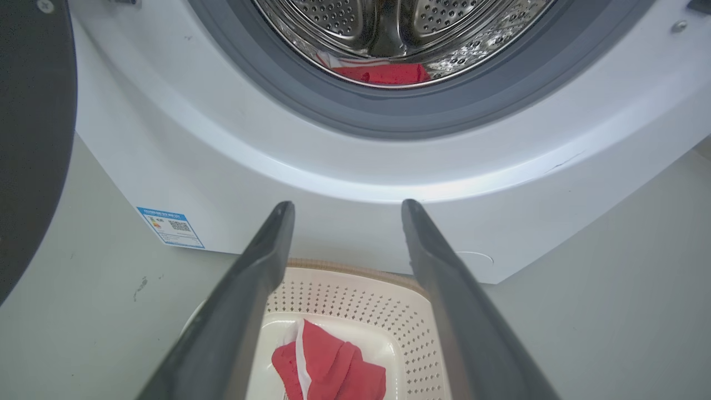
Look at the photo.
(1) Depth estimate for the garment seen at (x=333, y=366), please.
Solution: 15.3 inches
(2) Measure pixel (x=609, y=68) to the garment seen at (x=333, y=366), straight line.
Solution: 18.0 inches
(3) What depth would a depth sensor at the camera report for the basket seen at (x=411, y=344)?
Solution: 16.3 inches
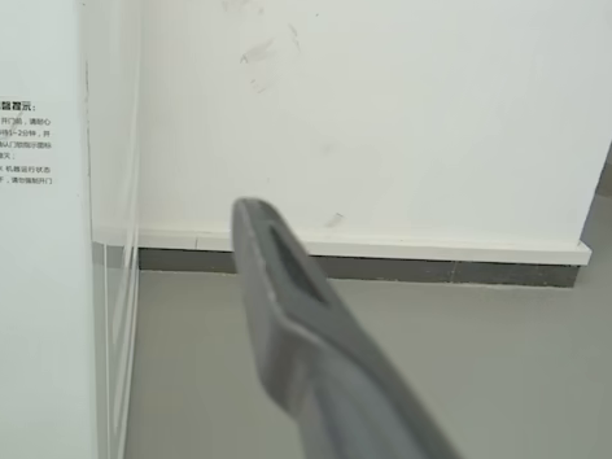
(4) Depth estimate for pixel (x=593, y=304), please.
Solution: 45.6 inches
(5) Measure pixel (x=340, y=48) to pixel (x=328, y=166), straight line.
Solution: 7.2 inches
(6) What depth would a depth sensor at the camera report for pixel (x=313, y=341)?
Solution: 3.5 inches
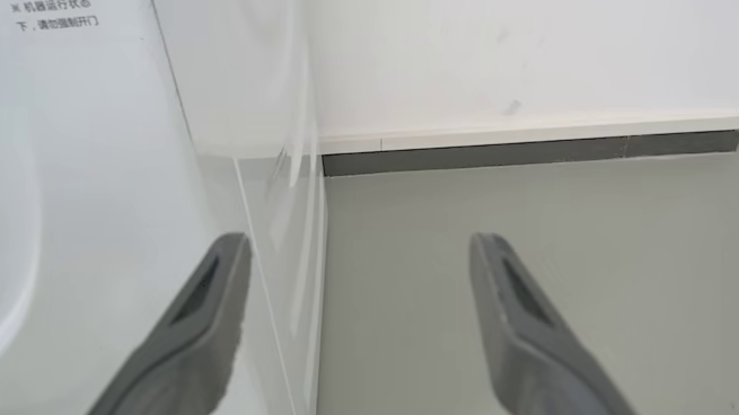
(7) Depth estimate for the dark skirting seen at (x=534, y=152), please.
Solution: 37.0 inches
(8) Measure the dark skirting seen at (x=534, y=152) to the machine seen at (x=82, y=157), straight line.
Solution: 32.0 inches
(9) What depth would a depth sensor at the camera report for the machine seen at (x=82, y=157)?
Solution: 9.2 inches
